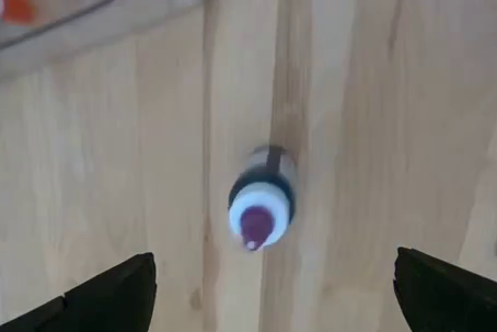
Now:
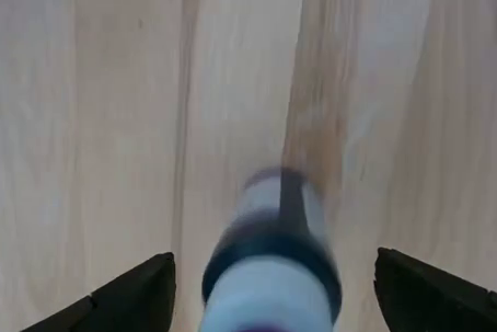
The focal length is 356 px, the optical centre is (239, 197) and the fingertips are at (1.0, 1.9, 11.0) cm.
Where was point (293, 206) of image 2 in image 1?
[275, 165]
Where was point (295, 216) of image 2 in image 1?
[275, 169]
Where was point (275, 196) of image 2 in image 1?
[264, 158]
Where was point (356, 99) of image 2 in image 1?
[313, 101]
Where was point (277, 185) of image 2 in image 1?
[266, 153]
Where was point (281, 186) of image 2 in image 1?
[269, 153]
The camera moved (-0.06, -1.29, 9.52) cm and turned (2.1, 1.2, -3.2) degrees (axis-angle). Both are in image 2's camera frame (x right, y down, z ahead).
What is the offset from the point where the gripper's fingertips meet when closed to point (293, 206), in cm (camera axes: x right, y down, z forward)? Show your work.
Same point in image 1: (275, 165)
Lens distortion: small
With the camera's turn undone = (275, 165) rotated by (-2.1, -1.2, 3.2) degrees = (269, 180)
Parallax in y = 180 - 206 = -26 px
Pixels from centre = 180 - 197 = -17 px
Depth = (focal length * move down - pixels from centre * move ahead) / parallax = (356 * (-1.29) - (-17) * 9.52) / (-26) = (-459.24 - (-161.84)) / (-26) = -297.4 / (-26) = 11.4 cm
Right of the camera = (x - centre x) * depth / focal length = (293 - 239) * 11.4 / 356 = 1.7 cm
Down from the camera = (y - centre y) * depth / focal length = (206 - 197) * 11.4 / 356 = 0.3 cm
Offset = (right, down, depth) - fingertips = (1.7, 0.3, 11.4) - (1.0, 1.9, 11.0) = (0.7, -1.6, 0.4) cm
Is that point where the fingertips would close? maybe
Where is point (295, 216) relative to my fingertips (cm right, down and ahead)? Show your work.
Same point in image 1: (275, 169)
Lens distortion: small
With the camera's turn undone = (275, 169) rotated by (-2.1, -1.2, 3.2) degrees = (269, 184)
Parallax in y = 184 - 216 = -32 px
Pixels from centre = 184 - 197 = -13 px
Depth = (focal length * move down - pixels from centre * move ahead) / parallax = (356 * (-1.29) - (-13) * 9.52) / (-32) = (-459.24 - (-123.76)) / (-32) = -335.48 / (-32) = 10.5 cm
Right of the camera = (x - centre x) * depth / focal length = (295 - 239) * 10.5 / 356 = 1.7 cm
Down from the camera = (y - centre y) * depth / focal length = (216 - 197) * 10.5 / 356 = 0.6 cm
Offset = (right, down, depth) - fingertips = (1.7, 0.6, 10.5) - (1.0, 1.9, 11.0) = (0.7, -1.3, -0.5) cm
Is that point where the fingertips would close? maybe
